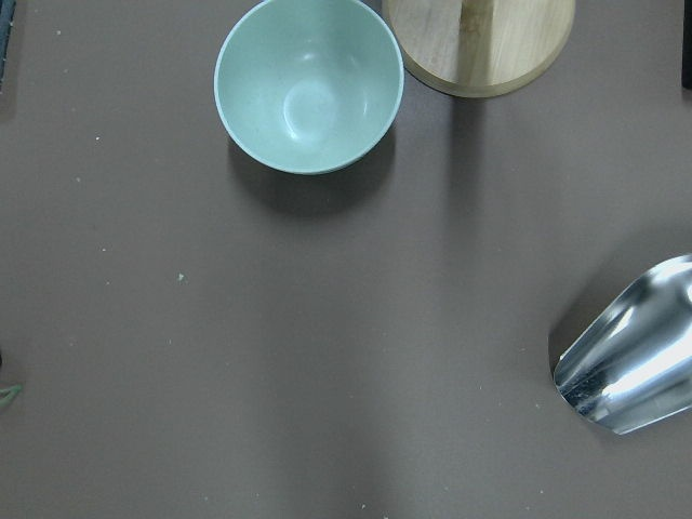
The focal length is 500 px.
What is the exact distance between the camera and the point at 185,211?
0.408m

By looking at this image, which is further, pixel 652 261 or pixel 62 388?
pixel 62 388

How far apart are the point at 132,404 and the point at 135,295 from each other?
0.286 ft

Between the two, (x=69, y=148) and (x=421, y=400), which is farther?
(x=69, y=148)

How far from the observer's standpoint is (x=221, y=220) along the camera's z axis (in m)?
0.406

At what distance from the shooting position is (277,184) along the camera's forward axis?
0.404m

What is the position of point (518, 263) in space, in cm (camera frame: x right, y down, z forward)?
(13.2, 0.4, 38.5)

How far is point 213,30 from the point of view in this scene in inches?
16.45

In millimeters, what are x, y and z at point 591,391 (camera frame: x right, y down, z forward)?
(178, 97, 363)

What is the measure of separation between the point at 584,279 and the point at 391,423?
183 mm

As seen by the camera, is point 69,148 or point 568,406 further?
point 69,148

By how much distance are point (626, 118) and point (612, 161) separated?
0.036 m

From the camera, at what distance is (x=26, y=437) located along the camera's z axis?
404mm

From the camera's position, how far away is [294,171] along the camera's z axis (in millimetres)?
344

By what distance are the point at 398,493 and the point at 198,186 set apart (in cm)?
28.8

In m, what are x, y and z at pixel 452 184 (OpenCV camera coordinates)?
(0.083, -0.058, 0.394)

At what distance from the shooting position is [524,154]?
39.2 centimetres

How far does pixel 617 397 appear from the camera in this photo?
35.9cm

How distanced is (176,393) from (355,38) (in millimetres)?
307

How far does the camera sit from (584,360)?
0.360 metres

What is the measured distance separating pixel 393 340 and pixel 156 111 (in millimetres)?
270
